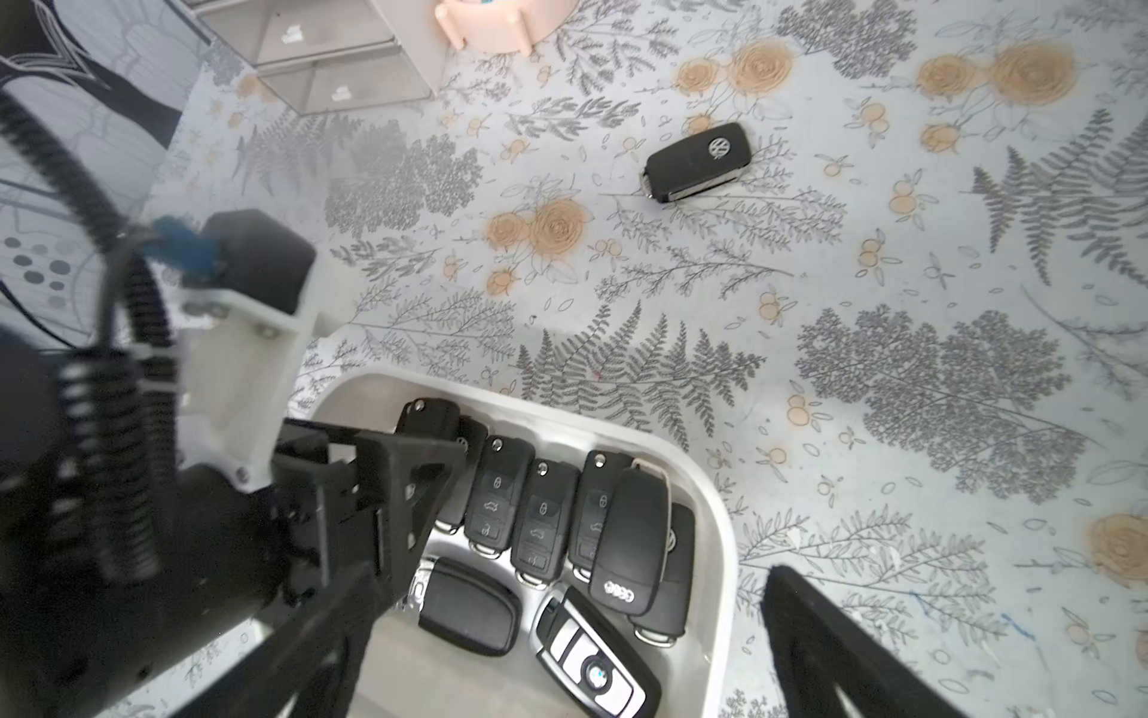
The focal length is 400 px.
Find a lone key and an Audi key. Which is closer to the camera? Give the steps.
Lone key: at (696, 160), depth ≈ 25.9 cm
Audi key: at (626, 546), depth ≈ 20.6 cm
Comparison: 20.6 < 25.9
Answer: Audi key
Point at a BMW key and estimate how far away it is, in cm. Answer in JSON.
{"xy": [592, 667], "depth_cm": 21.6}
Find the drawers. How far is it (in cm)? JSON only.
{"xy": [348, 86], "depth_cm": 34.9}
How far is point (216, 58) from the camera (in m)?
0.458
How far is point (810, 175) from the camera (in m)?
0.254
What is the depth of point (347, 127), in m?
0.379
